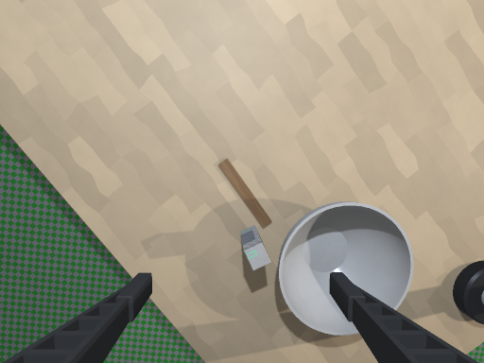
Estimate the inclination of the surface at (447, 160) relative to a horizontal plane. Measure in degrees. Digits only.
0
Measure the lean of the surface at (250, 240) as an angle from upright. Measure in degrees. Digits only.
0
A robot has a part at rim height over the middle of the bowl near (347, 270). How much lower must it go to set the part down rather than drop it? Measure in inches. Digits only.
2.5
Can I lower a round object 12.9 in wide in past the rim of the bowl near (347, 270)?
no
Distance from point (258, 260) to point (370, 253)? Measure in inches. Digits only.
6.6
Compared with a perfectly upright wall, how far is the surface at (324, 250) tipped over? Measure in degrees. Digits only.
90
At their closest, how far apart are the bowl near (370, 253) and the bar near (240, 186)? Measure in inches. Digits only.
1.3
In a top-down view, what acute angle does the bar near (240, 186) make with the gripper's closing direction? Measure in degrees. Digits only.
55
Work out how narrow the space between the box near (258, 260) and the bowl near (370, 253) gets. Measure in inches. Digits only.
0.4
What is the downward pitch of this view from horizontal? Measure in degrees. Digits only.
84
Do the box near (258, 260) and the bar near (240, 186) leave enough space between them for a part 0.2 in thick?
yes
